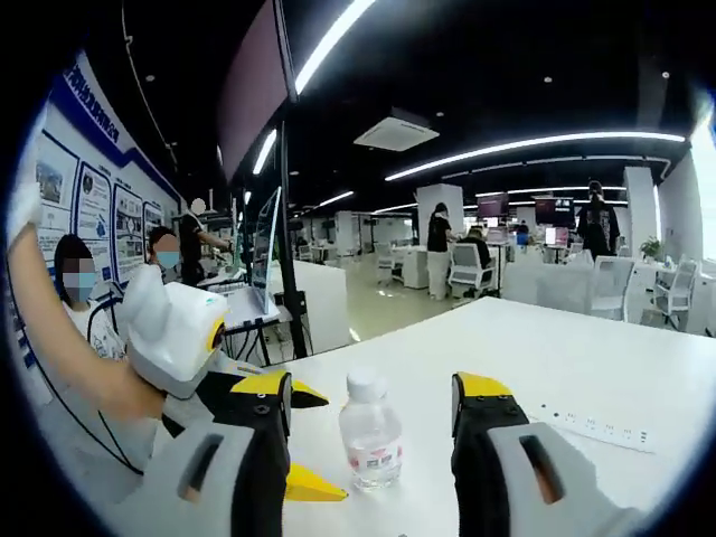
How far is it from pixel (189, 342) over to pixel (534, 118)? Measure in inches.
The distance is about 151.6 in.
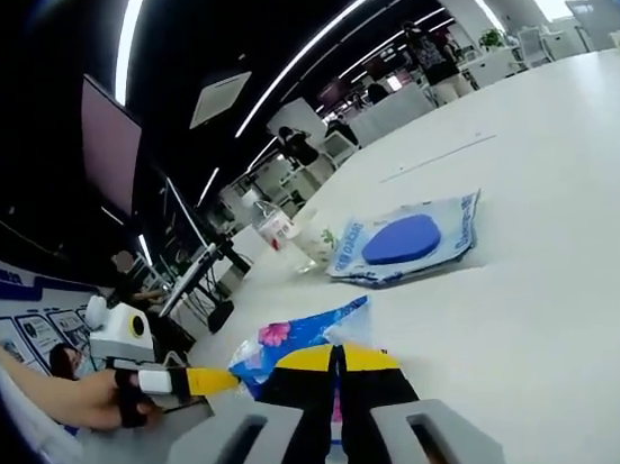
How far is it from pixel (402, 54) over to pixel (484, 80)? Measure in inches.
The distance is about 45.6 in.
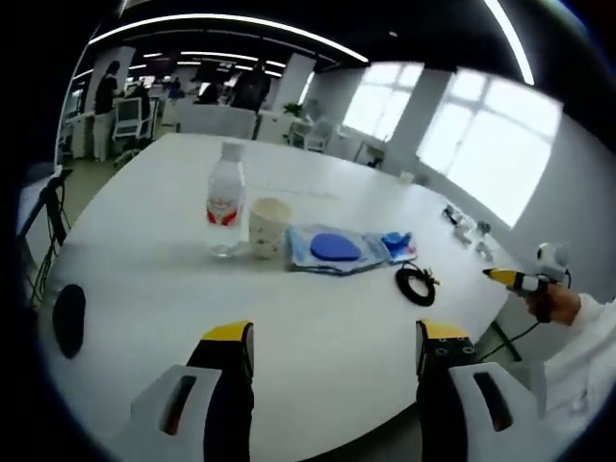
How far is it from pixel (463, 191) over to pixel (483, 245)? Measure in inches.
The distance is about 65.3 in.
